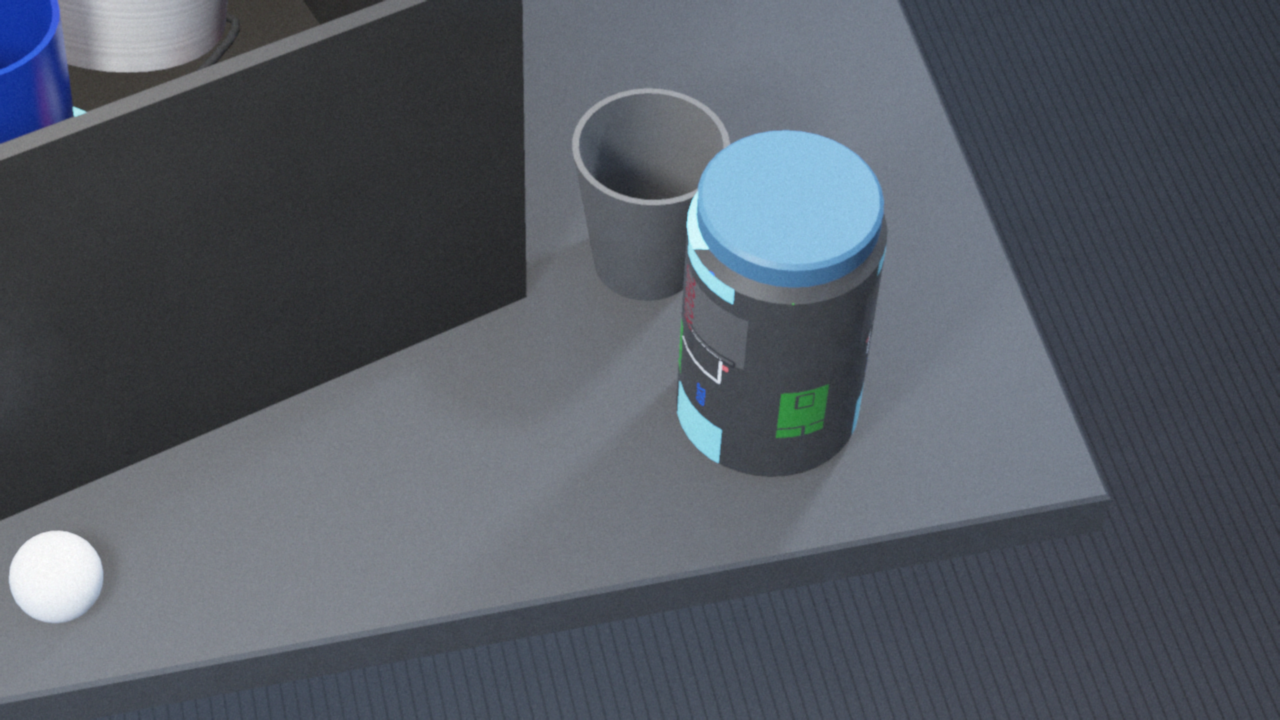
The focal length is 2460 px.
Of the jar located at (779, 302) and the cup located at (643, 165), which one is farther from the camera? Reply in plain English. Of the cup located at (643, 165) and the jar located at (779, 302), the more distant from the viewpoint is the cup.
From the jar located at (779, 302), how far is the ball located at (56, 577)? Answer in mm. Reply in plain English. The segment joining the jar located at (779, 302) and the ball located at (56, 577) has a length of 331 mm.
Can you estimate how far the cup located at (643, 165) is from pixel (516, 537)? Answer in mm. Reply in plain English. Going straight from pixel (516, 537) to the cup located at (643, 165) covers 206 mm.
Would you say the ball located at (56, 577) sits under 460 mm away from the camera? Reply YES or NO. NO
Could you check if pixel (1247, 456) is closer to the camera than 1000 mm? Reply YES or NO. NO
